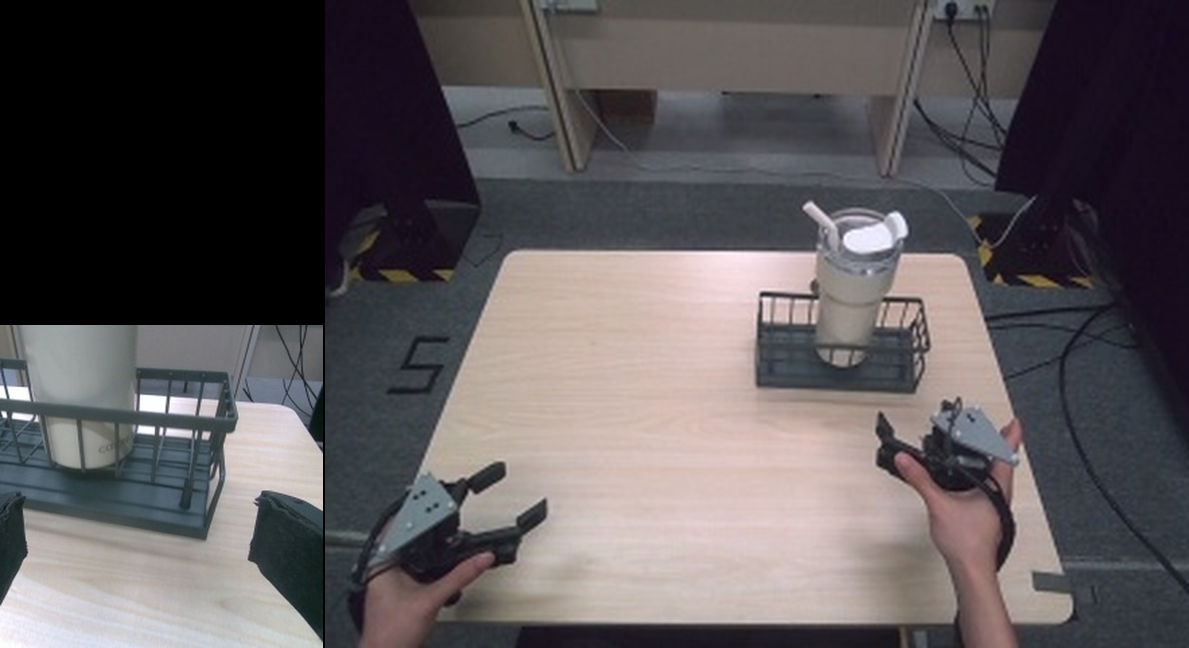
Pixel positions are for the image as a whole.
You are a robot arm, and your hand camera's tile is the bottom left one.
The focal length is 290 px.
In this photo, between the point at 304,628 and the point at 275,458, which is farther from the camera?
the point at 275,458

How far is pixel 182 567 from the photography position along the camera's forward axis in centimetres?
22.5

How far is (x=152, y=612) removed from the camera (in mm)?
195

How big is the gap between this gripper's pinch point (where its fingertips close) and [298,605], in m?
0.06

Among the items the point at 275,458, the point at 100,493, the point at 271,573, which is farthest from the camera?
the point at 275,458

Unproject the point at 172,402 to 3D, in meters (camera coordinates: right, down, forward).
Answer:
(0.016, -0.129, 0.459)

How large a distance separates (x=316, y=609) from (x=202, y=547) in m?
0.16

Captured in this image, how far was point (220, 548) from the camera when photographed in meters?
0.24

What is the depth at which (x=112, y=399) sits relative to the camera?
8.01 inches

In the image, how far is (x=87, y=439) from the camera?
0.699ft

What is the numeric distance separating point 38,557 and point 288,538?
0.19m

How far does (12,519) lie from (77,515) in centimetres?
17.1

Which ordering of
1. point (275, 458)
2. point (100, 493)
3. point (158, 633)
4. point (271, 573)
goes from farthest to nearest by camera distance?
point (275, 458), point (100, 493), point (158, 633), point (271, 573)

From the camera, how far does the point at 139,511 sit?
0.803 feet

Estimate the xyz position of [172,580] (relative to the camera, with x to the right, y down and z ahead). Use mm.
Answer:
(8, 68, 216)

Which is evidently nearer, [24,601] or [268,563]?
[268,563]

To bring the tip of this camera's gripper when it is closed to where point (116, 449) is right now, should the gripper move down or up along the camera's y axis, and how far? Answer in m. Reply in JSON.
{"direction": "up", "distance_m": 0.034}

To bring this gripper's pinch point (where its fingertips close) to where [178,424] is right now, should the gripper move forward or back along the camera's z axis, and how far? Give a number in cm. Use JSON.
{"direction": "forward", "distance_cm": 7.5}

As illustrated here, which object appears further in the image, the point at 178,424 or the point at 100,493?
the point at 100,493

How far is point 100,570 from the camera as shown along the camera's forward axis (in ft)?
0.70

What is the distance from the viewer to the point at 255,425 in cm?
41.8

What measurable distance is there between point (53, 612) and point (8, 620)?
0.095ft

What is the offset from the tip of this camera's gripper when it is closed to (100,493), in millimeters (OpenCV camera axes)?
(-43, 0, 141)

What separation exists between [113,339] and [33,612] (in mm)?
184

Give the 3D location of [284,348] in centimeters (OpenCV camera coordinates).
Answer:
(58.7, -67.1, 153.4)

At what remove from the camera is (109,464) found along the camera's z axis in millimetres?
233

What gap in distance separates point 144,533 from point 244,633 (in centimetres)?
10.0
